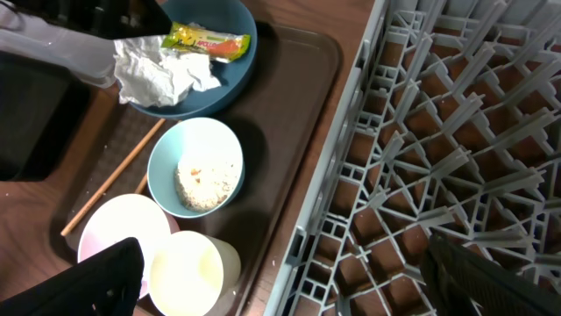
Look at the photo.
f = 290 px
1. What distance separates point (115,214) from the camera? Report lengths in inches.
13.3 inches
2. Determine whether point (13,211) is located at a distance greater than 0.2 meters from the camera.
yes
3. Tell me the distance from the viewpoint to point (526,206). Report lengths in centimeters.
28.1 centimeters
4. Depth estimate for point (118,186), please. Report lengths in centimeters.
39.7 centimeters
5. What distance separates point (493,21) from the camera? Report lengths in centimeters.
31.2 centimeters
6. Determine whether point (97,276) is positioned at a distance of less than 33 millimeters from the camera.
no
